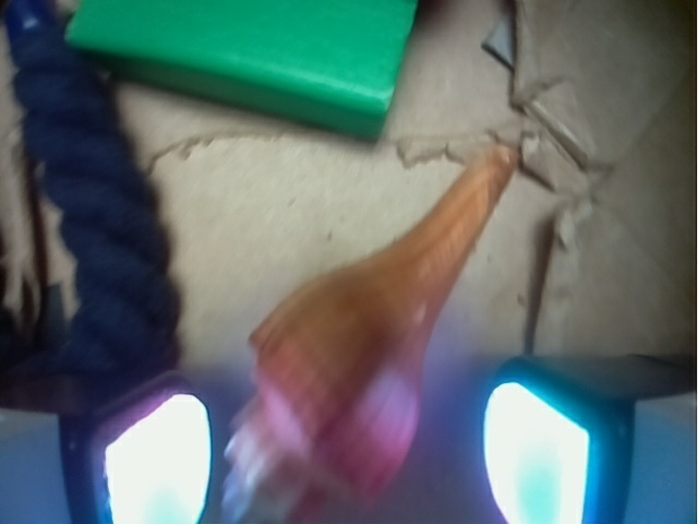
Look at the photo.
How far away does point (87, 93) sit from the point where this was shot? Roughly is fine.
I'd say 6 centimeters.

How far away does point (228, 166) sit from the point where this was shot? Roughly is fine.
I'd say 7 centimeters.

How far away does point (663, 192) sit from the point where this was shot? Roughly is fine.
I'd say 7 centimeters.

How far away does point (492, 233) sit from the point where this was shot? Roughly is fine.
I'd say 7 centimeters.

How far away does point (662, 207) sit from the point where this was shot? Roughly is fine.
I'd say 7 centimeters.

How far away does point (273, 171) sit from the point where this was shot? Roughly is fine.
I'd say 7 centimeters.

